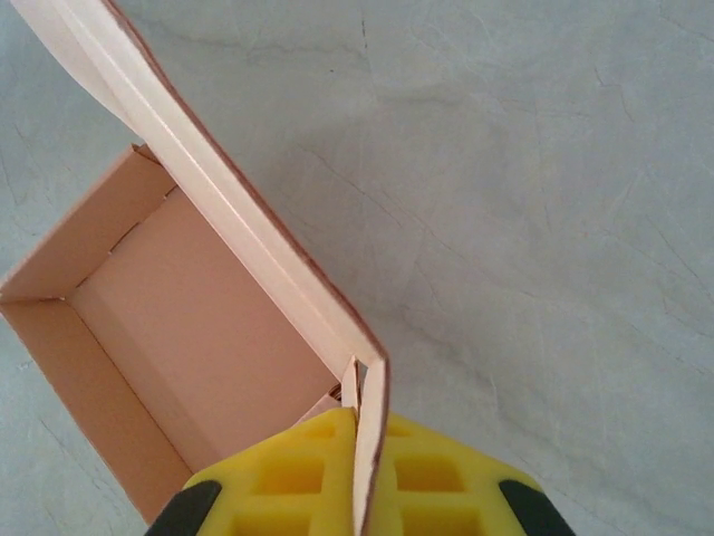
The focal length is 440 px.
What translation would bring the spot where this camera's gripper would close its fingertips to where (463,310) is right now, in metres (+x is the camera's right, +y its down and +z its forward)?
(0.051, -0.016, 0.115)

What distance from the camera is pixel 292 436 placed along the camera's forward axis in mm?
79

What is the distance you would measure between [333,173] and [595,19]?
5.78 inches

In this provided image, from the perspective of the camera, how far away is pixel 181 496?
0.061m

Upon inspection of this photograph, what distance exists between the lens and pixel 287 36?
249mm

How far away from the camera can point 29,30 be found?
0.299 m

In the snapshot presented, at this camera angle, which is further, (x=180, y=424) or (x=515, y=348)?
(x=180, y=424)

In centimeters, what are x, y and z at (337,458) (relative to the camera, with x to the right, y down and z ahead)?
(-0.2, 3.0, 7.0)

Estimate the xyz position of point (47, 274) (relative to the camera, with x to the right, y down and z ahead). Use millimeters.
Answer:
(-157, 2, 224)

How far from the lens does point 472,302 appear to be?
20.7cm

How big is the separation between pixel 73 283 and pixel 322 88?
17.6cm

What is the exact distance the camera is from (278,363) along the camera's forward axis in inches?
8.84

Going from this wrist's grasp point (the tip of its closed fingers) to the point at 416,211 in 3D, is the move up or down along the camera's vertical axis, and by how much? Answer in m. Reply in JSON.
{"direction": "up", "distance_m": 0.064}

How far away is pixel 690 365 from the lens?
0.598 feet

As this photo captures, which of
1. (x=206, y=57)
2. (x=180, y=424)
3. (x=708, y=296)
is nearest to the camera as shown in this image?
(x=708, y=296)

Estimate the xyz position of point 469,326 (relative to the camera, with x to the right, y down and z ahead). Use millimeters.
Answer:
(55, 27, 206)

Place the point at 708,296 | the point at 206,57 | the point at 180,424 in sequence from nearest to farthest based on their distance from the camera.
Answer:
the point at 708,296
the point at 180,424
the point at 206,57

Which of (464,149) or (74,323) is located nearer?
(464,149)

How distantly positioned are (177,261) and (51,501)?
0.157 meters

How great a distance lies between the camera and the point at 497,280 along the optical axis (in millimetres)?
205

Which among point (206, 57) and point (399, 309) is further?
point (206, 57)

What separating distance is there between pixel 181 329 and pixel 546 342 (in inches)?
7.29

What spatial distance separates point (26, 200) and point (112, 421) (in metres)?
0.165

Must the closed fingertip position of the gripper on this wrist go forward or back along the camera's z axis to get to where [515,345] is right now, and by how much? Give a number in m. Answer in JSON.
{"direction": "forward", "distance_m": 0.107}

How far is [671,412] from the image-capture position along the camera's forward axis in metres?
0.182

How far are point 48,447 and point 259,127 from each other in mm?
222

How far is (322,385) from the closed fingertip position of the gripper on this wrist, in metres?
0.128
